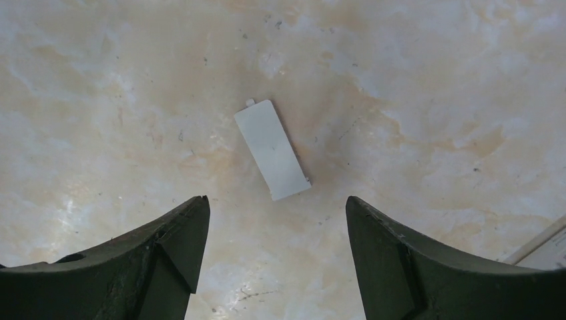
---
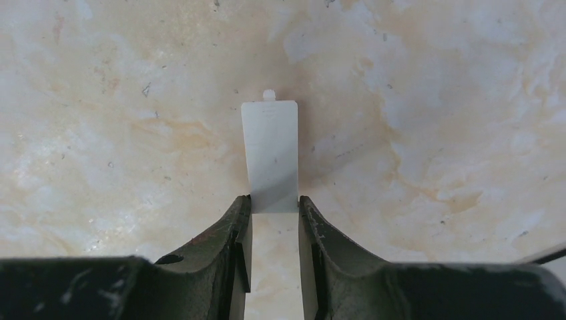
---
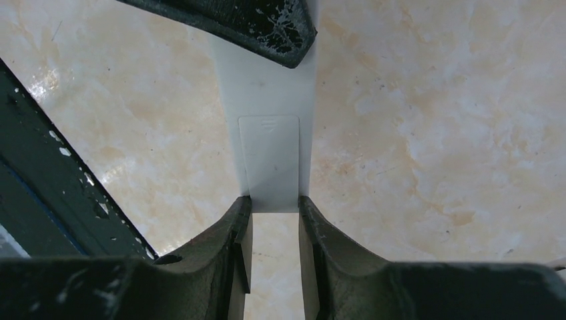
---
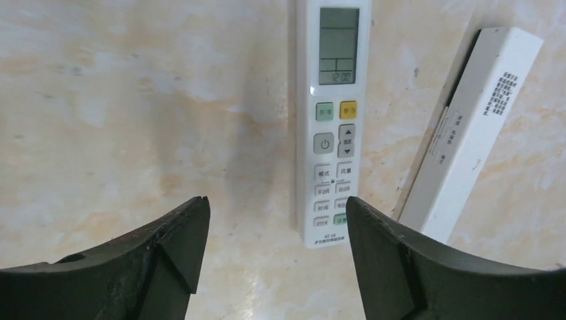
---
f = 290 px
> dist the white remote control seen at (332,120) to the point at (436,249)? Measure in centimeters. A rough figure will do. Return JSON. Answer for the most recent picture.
{"estimate_cm": 10}
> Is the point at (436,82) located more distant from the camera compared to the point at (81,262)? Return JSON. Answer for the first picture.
{"estimate": true}
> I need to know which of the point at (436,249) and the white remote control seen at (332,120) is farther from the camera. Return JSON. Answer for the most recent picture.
{"estimate": "white remote control seen at (332,120)"}
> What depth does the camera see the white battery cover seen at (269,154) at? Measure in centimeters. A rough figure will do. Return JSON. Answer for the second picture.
{"estimate_cm": 13}
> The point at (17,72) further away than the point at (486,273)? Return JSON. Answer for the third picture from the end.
{"estimate": true}
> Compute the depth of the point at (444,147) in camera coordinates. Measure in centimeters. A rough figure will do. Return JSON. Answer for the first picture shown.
{"estimate_cm": 17}
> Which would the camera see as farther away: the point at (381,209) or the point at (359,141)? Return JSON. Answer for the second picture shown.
{"estimate": "point at (381,209)"}
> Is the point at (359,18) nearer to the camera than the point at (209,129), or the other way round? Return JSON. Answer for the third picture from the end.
{"estimate": "point at (359,18)"}
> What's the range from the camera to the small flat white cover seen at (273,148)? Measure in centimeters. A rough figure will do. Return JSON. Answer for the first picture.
{"estimate_cm": 18}
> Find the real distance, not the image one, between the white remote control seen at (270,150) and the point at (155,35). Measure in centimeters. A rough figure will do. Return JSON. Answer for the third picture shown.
{"estimate_cm": 17}
